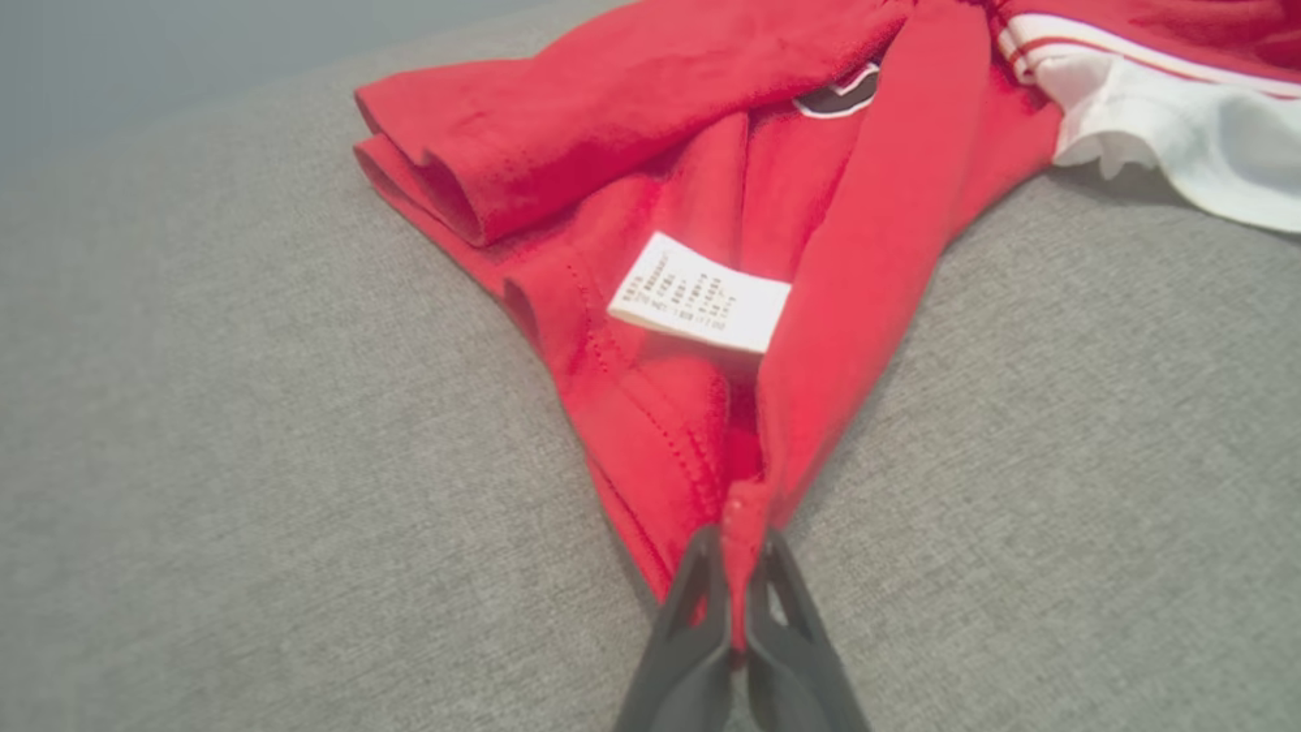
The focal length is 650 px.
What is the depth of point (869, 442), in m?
0.141
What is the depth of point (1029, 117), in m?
0.197
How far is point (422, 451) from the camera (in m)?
0.139
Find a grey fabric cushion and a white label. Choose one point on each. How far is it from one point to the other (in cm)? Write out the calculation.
Grey fabric cushion: at (1185, 535), depth: about 13.4 cm
White label: at (688, 297), depth: about 12.7 cm
Gap in the image plane: about 11.4 cm
Depth gap = 13.4 - 12.7 = 0.7 cm
Straight-line distance = sqrt(gap in the image plane^2 + depth gap^2) = sqrt(11.4^2 + 0.7^2) = 11.4 cm
